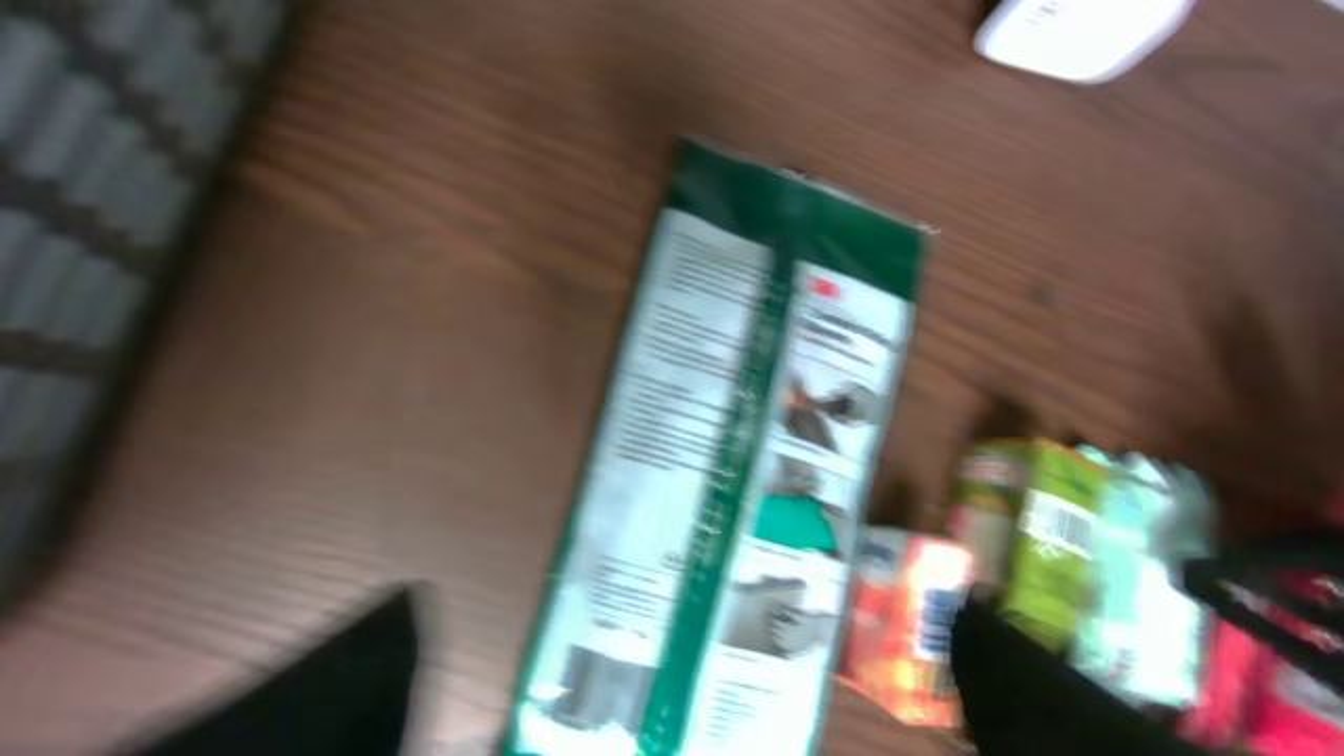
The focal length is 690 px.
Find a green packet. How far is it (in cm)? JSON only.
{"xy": [679, 662], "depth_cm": 28.7}
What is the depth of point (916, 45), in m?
0.373
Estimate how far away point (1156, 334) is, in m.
0.393
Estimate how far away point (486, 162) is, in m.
0.307
